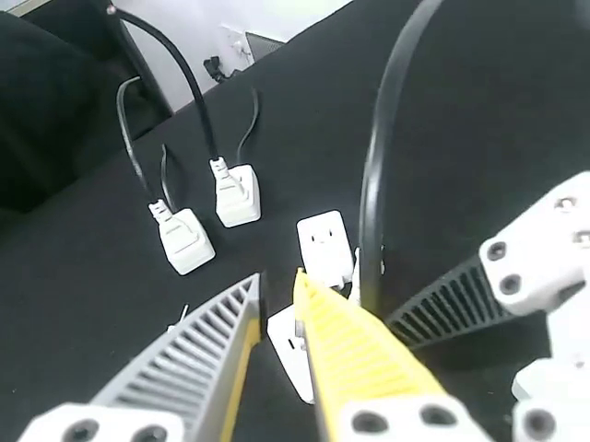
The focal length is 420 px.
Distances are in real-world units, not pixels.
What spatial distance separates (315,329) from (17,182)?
1.498 feet

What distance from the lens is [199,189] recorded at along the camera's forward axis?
1.195ft

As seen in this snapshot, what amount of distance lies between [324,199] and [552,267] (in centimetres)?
22.6

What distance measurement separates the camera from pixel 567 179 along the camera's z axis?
0.888ft

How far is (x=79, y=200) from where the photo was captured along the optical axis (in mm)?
403

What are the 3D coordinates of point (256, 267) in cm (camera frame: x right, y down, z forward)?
(-2.0, 3.6, 29.1)

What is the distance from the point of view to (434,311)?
0.124 meters

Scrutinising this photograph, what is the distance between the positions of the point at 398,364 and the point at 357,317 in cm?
1.7

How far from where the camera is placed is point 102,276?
0.327 metres

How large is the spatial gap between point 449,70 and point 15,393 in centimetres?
42.2

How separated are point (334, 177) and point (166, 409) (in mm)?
266

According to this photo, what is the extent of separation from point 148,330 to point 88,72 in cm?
35.5

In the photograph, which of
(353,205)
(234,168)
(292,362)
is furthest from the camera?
(234,168)

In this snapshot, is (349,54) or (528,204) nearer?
(528,204)

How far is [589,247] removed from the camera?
8.9 cm

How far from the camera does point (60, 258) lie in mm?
355

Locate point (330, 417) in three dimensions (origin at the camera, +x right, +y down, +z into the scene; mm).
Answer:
(8, 38, 79)

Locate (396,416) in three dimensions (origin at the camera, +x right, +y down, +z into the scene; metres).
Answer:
(0.019, 0.034, 0.072)

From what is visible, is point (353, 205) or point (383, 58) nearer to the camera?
point (353, 205)

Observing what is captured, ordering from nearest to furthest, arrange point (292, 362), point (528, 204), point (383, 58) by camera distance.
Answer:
point (292, 362), point (528, 204), point (383, 58)

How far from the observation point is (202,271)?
0.993 ft

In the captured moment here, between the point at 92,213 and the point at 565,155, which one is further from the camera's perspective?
the point at 92,213

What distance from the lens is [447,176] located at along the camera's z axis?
0.979ft
